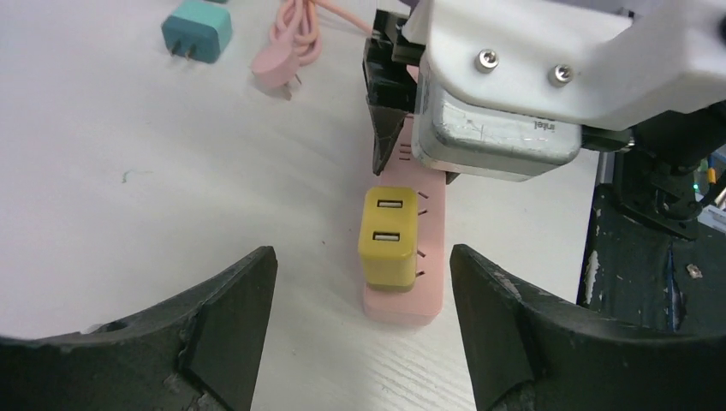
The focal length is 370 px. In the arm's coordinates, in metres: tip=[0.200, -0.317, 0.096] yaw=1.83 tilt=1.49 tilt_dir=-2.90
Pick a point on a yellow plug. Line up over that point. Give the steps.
Yellow plug: at (389, 226)
Spot straight below the gripper: (343, 320)
Gap right in the image ~ 0.013 m
Gap up in the image ~ 0.020 m
Image right, in the arm's axes = (cos(yaw), sin(yaw)) = (cos(1.83), sin(1.83)) = (-0.256, 0.967)
Image up, in the arm's axes = (-sin(yaw), cos(yaw)) = (-0.967, -0.256)
Move = gap right * image right + gap up * image up = 0.013 * (-0.256, 0.967) + 0.020 * (-0.967, -0.256) = (-0.023, 0.007) m
Target = tip + move = (0.200, -0.317) + (-0.023, 0.007) = (0.177, -0.310) m
Length of the move = sqrt((-0.023)**2 + 0.007**2) = 0.024 m
Lined up before the move (within 0.02 m)? 0.024 >= 0.02, so no
